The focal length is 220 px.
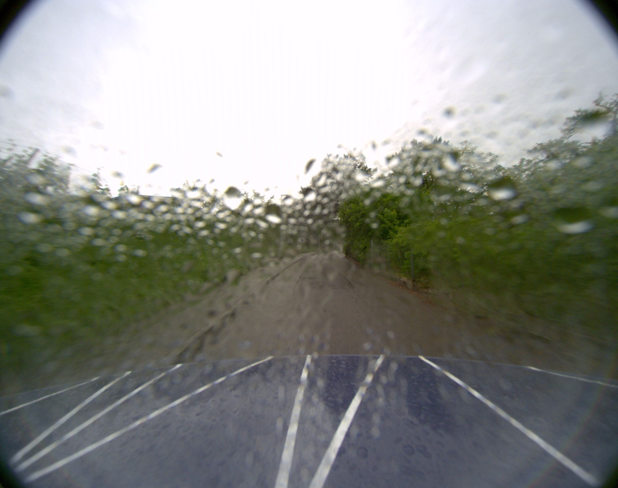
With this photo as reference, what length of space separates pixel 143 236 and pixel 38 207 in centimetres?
225

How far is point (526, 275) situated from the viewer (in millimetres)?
3668

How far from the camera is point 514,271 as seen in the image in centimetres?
358

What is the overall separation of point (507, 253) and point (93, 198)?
37.6 ft

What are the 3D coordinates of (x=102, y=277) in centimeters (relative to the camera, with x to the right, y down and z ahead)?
(-468, 69, 489)

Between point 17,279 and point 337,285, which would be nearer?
point 17,279

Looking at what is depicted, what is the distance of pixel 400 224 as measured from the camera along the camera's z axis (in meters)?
11.2

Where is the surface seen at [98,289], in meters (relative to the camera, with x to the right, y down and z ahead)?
(-3.94, 0.80, 4.03)

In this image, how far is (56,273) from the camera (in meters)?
4.04

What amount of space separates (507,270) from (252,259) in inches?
462

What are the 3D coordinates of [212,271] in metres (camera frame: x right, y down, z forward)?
(-3.33, 0.87, 7.43)

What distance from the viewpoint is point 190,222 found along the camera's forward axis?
1015 cm

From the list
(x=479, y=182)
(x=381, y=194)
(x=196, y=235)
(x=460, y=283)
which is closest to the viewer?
(x=460, y=283)

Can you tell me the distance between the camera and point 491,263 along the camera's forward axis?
3.87 meters

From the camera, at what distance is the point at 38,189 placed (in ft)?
18.5

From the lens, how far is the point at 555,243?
3185 mm

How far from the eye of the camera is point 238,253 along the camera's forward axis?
41.5ft

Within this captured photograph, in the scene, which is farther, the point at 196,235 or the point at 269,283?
the point at 196,235

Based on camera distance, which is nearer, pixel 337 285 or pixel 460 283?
pixel 460 283

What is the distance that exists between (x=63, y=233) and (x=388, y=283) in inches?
376

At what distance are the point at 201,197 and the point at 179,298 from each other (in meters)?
18.2

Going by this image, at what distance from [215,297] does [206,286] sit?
0.91m

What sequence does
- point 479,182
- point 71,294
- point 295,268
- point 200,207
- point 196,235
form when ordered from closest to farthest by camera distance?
1. point 71,294
2. point 196,235
3. point 295,268
4. point 479,182
5. point 200,207
